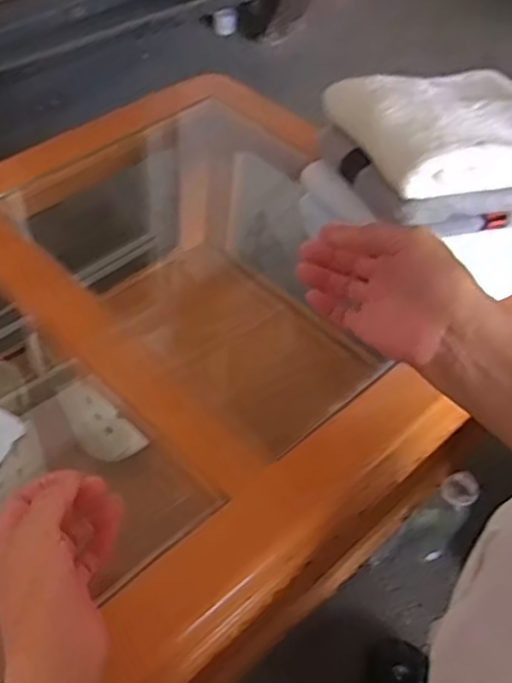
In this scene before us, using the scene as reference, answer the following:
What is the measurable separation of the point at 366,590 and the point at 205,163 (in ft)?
2.230

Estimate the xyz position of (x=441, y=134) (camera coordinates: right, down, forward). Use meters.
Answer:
(0.146, -0.162, 0.574)

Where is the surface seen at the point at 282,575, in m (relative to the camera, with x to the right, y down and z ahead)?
(0.022, 0.194, 0.524)

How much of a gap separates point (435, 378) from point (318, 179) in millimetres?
312

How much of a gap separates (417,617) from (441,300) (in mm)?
568

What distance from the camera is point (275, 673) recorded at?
73.9cm

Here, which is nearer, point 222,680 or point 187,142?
point 222,680

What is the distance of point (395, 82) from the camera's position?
65.3 cm

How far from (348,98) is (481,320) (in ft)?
1.000

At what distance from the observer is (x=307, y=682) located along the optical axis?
29.05 inches

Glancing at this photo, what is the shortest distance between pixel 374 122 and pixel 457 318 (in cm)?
25.8

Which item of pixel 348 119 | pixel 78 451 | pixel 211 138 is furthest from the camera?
pixel 211 138

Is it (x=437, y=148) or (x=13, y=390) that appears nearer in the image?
(x=437, y=148)

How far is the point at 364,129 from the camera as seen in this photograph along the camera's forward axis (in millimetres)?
611

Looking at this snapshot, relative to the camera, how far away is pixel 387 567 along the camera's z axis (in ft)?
2.834

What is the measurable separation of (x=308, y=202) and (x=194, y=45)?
1.422m

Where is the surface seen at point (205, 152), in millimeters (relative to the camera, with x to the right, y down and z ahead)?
(-82, -285, 1053)

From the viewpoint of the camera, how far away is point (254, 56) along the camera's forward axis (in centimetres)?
187.0

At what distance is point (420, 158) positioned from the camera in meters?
0.561

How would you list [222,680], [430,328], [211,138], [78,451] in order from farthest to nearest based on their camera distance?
[211,138]
[78,451]
[222,680]
[430,328]

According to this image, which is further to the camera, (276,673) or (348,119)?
(276,673)

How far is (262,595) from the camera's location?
1.701 ft

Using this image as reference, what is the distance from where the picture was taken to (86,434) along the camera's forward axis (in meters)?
0.867
